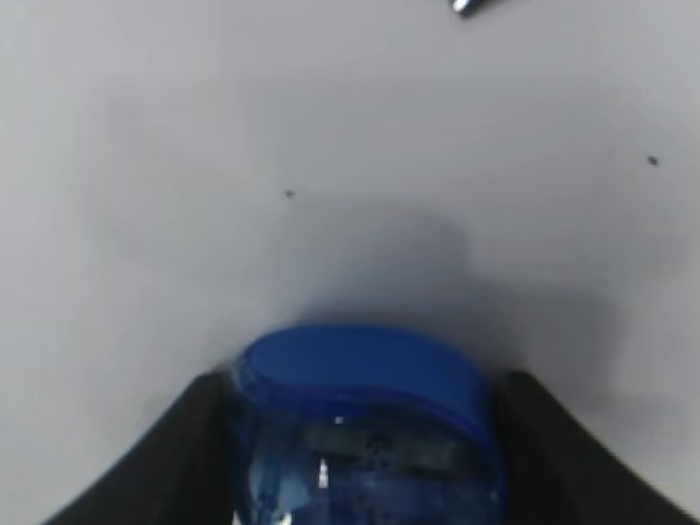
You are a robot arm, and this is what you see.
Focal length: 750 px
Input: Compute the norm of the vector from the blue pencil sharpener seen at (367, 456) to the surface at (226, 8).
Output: 6.1 cm.
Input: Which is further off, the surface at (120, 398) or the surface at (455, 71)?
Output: The surface at (120, 398).
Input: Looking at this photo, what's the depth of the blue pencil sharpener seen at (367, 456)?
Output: 10.2 cm.
